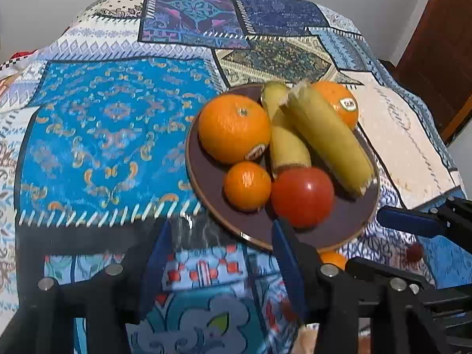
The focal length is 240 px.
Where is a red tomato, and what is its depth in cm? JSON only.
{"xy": [302, 196], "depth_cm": 16.4}
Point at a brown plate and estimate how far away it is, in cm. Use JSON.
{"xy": [350, 216], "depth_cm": 19.5}
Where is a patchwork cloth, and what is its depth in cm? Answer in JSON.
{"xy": [63, 175], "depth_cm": 18.2}
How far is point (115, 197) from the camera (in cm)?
18.7
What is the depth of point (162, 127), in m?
0.231
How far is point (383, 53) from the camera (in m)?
1.670
